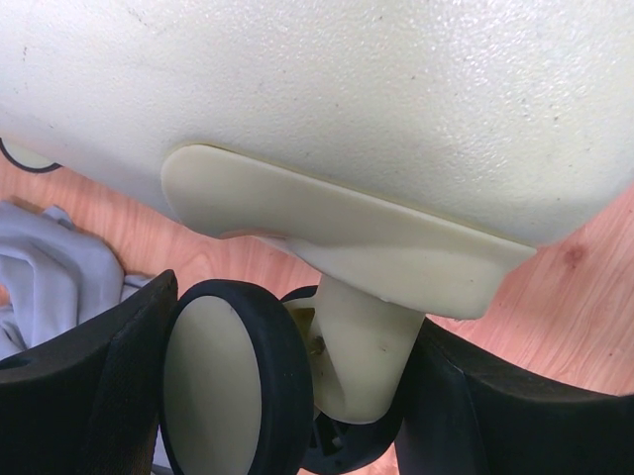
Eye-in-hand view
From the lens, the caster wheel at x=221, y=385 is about 10.2 centimeters away.
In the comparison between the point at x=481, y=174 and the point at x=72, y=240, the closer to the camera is the point at x=481, y=174.
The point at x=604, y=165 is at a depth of 7.7 centimeters.
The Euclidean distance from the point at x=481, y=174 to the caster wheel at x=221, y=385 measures 7.5 centimeters.
